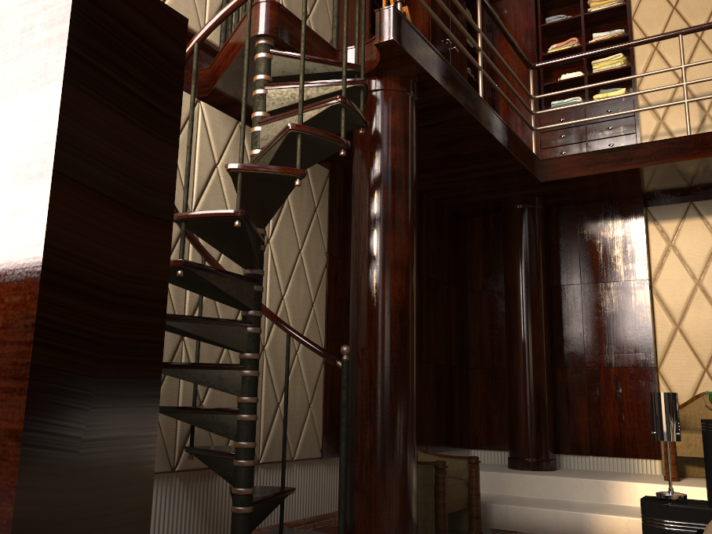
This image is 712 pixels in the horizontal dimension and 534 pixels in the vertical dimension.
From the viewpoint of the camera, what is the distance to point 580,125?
5.54m

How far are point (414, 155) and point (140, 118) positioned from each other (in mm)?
1984

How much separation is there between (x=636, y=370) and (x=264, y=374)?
8.89ft

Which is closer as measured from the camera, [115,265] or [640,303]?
[115,265]

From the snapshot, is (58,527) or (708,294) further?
(708,294)

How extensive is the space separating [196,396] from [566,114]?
13.0 feet

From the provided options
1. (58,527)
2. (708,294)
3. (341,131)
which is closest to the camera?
(58,527)

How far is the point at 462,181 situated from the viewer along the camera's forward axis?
479 centimetres

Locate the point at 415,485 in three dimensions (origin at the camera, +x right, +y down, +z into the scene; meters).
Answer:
(0.25, 0.93, 3.00)

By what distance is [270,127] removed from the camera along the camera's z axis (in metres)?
2.84

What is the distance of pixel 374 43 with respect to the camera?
2979 mm

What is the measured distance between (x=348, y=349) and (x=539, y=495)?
2145 mm

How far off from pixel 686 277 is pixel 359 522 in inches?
126

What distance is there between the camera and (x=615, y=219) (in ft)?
16.8

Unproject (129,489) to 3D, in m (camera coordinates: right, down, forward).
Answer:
(-0.44, 0.43, 1.34)

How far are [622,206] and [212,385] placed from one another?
3610mm

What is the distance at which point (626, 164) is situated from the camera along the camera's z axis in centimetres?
452

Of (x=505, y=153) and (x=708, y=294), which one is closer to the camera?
(x=505, y=153)

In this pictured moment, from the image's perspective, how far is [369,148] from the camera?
10.5ft

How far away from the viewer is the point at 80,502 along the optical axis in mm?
1243

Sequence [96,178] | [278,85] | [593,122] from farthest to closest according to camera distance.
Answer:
[593,122] → [278,85] → [96,178]

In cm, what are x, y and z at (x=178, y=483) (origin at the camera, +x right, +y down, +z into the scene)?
(-79, 97, 311)

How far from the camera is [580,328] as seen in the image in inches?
202
